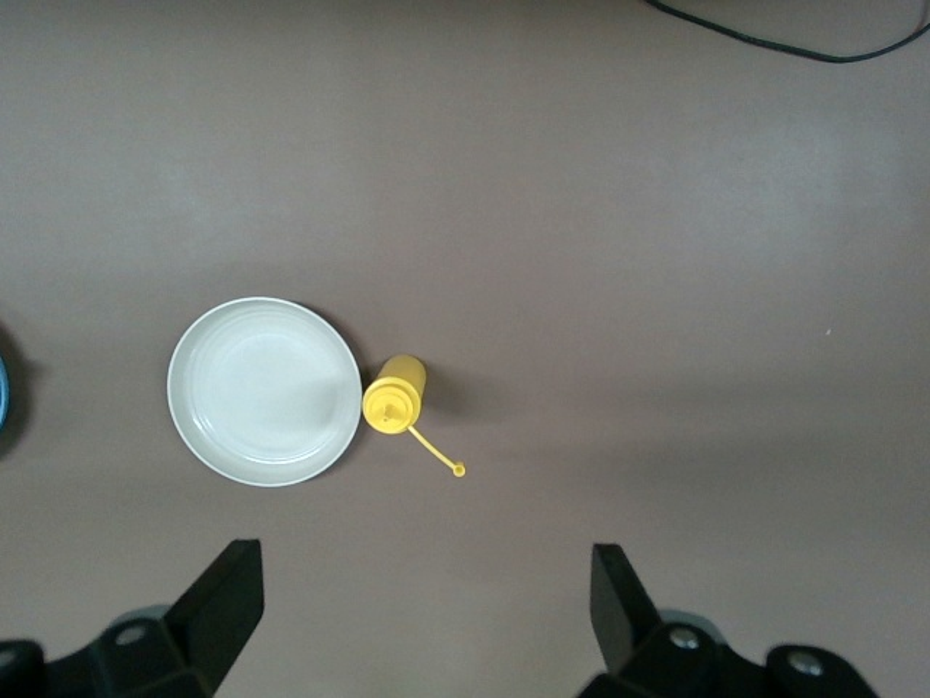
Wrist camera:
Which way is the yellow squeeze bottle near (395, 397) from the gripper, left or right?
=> left
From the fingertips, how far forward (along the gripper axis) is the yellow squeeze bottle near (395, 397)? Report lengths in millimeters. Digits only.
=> 286
